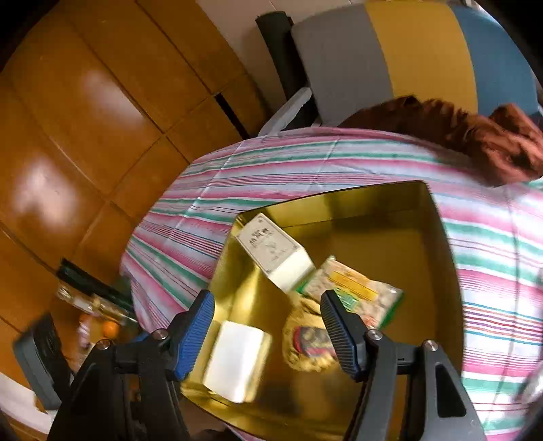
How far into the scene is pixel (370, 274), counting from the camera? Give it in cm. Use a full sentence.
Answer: Relative to the camera, pixel (370, 274) sits at a depth of 21.8 cm.
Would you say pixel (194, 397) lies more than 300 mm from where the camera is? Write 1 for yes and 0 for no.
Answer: 0
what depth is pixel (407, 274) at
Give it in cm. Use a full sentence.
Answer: The range from the camera to pixel (407, 274) is 19.3 cm.
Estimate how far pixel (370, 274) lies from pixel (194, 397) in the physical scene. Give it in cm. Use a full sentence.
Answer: The distance from pixel (194, 397) to pixel (370, 274) is 25.1 cm.
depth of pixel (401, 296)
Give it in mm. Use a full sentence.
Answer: Pixel (401, 296) has a depth from the camera of 178 mm.
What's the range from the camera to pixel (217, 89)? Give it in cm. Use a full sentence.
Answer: Measured from the camera, pixel (217, 89) is 92.7 cm away.
